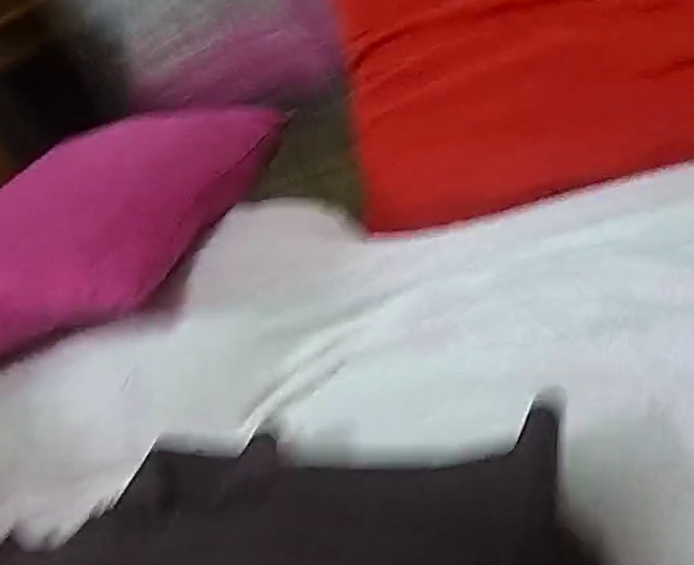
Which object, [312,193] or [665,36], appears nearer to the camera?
[665,36]

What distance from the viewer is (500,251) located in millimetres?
467

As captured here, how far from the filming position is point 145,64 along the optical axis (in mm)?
880

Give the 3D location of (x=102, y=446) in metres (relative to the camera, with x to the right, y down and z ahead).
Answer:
(-0.209, 0.127, 0.521)

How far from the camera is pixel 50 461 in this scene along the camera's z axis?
555 mm

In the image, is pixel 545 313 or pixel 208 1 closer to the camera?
pixel 545 313

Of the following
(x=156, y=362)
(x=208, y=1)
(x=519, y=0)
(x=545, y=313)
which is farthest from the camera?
(x=208, y=1)

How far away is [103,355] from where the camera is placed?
0.530 m

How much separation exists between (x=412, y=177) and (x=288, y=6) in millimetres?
343

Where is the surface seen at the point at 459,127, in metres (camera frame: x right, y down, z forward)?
(0.097, -0.144, 0.588)

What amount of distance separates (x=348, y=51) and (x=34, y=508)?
0.560 m

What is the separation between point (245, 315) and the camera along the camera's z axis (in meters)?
0.497

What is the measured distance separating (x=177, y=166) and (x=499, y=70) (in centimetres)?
30.2

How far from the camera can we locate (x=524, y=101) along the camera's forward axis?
1.839 feet

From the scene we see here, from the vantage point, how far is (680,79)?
504mm

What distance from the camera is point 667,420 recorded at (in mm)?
275

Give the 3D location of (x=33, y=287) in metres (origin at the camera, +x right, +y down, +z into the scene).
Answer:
(-0.251, -0.009, 0.493)

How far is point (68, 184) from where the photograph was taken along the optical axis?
0.585m

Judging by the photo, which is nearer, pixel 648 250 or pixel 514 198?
pixel 648 250

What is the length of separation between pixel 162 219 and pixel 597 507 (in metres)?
0.409

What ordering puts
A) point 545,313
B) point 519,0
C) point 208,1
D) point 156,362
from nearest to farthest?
point 545,313 < point 156,362 < point 519,0 < point 208,1

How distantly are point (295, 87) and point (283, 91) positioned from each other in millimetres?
17

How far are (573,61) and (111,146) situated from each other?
0.442 meters
